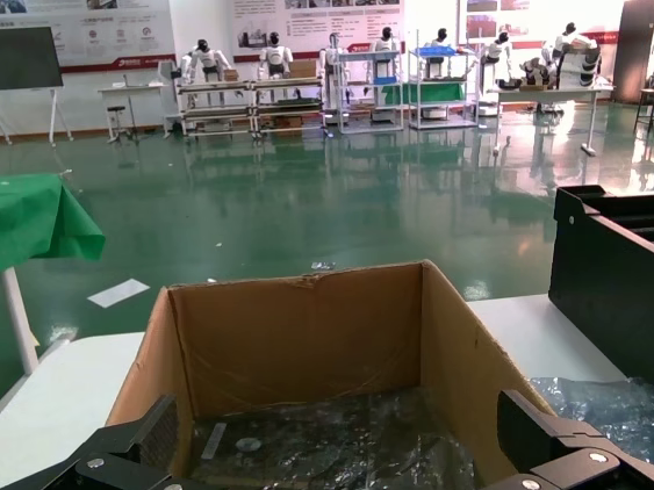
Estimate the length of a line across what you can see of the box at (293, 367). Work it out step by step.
Actual size: about 24.6 cm
Edges: (132, 365), (520, 372)
Size in the image = sqrt((520 - 132)^2 + (372 - 365)^2) = 388 px
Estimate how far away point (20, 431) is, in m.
0.43
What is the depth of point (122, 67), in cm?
605.9
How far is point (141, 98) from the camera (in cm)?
607.9
